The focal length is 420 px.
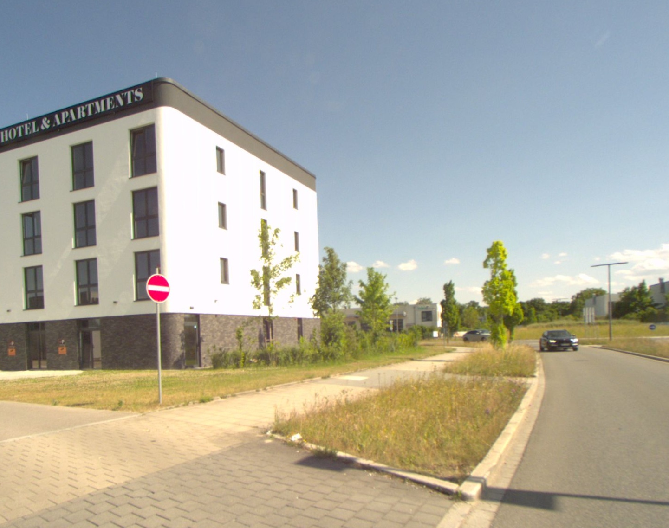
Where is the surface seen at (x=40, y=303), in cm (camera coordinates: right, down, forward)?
(-1738, 214, 2264)

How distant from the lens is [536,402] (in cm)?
1035

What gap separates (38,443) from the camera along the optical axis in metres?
5.44

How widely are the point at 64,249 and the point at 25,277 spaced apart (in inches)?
142

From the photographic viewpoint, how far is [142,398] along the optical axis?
9.95 metres

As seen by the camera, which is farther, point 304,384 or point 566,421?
point 304,384

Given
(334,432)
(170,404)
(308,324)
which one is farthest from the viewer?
(308,324)

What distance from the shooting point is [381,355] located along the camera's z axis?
92.7 feet

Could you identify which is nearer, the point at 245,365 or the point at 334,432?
the point at 334,432

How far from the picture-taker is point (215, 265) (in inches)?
914

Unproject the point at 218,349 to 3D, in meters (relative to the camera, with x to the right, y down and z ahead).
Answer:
(-6.58, 4.67, 22.52)

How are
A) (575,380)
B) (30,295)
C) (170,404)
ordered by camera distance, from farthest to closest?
(30,295) > (575,380) > (170,404)

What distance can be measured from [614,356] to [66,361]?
32.7 meters

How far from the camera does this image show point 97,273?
69.7 feet

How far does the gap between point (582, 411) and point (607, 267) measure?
37.4 meters

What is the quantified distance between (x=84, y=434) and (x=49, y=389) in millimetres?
8682

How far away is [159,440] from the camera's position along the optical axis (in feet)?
19.3

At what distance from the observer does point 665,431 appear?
284 inches

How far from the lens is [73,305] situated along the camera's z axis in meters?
21.5

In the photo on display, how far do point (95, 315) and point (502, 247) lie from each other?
2136 centimetres

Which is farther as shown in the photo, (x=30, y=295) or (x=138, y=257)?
(x=30, y=295)

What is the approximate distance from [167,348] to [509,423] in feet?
55.4

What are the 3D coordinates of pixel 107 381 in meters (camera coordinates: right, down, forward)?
(-8.69, 4.34, 14.44)
